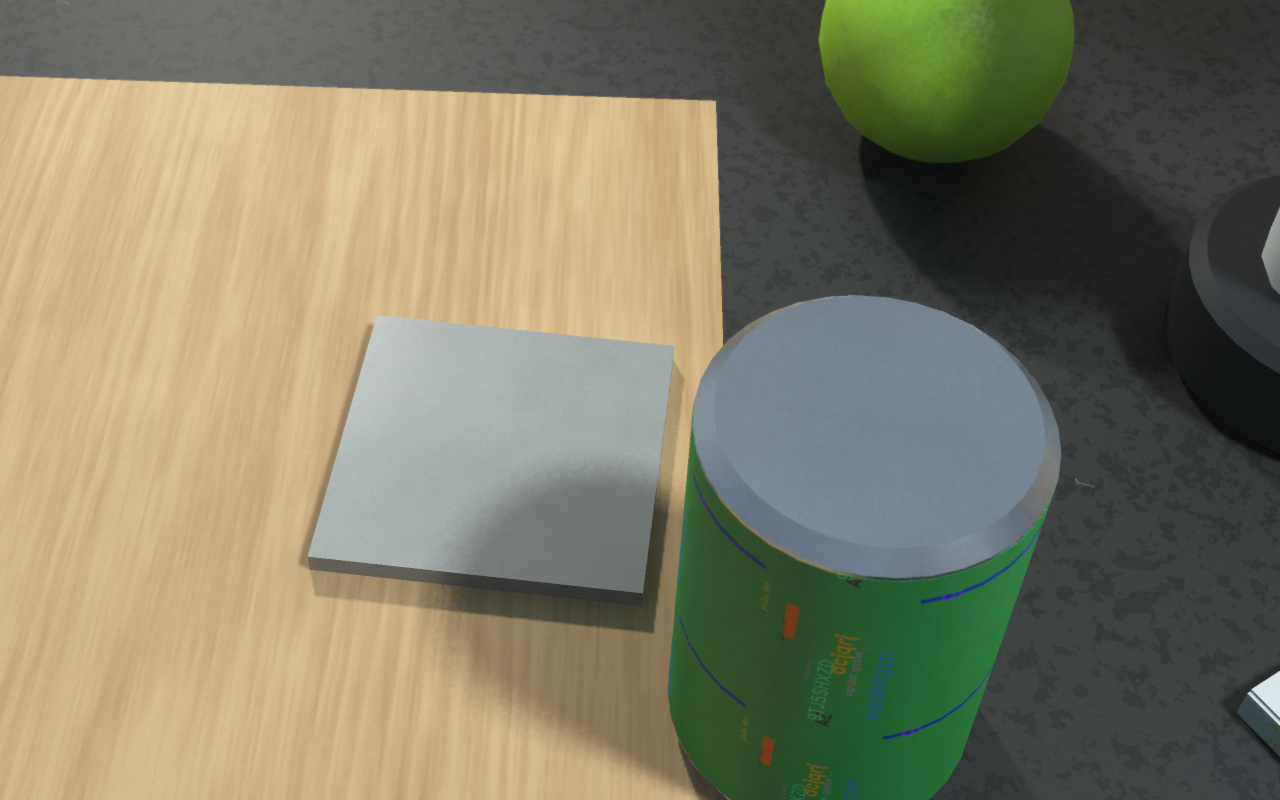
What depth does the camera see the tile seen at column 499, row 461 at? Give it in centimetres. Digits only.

46.9

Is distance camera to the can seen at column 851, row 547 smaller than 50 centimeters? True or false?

true

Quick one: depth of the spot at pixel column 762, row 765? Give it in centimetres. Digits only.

38.7

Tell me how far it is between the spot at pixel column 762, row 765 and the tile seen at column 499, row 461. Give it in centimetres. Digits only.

12.3

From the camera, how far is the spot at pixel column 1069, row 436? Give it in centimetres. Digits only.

49.0

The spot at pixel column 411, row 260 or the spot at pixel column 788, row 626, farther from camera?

spot at pixel column 411, row 260

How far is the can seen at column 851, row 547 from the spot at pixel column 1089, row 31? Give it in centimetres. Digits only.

34.9

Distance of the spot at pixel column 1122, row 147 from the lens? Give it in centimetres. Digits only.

57.4

